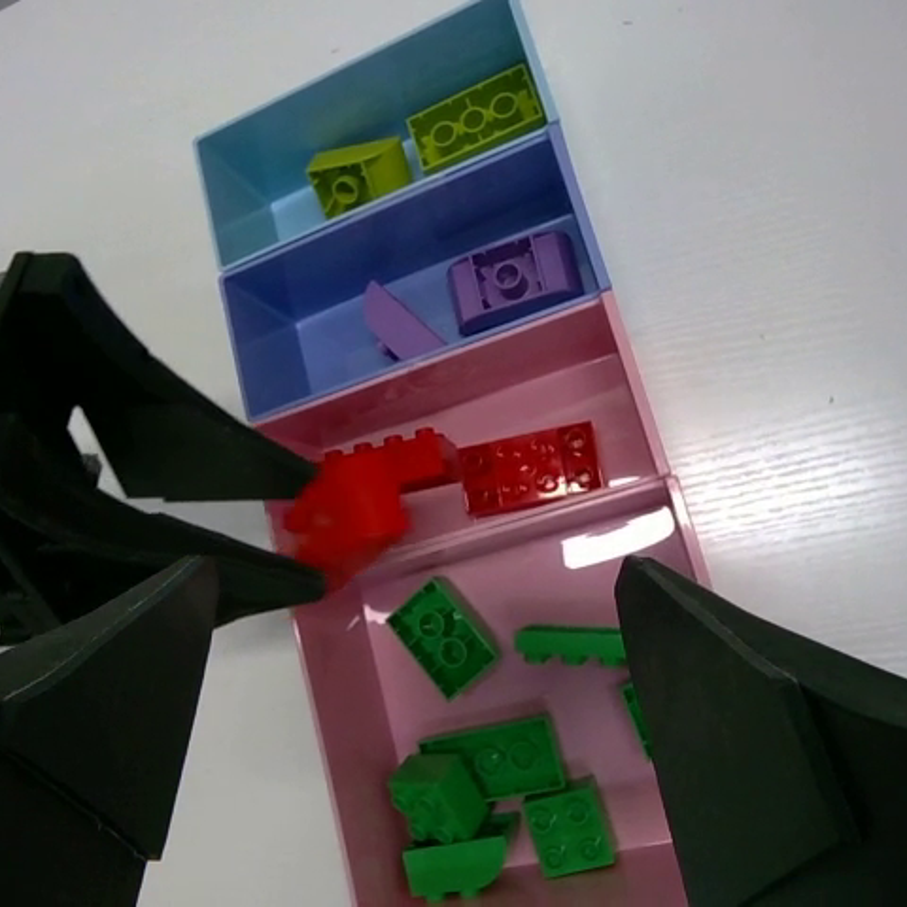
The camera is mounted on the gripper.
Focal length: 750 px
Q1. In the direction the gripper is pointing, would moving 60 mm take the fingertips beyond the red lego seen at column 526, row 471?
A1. No

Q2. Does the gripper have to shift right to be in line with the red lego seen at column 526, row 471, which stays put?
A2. Yes

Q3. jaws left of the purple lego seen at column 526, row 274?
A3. Yes

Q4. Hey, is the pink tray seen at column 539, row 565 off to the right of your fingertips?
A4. Yes

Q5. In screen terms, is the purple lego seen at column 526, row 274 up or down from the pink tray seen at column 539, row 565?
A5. Up

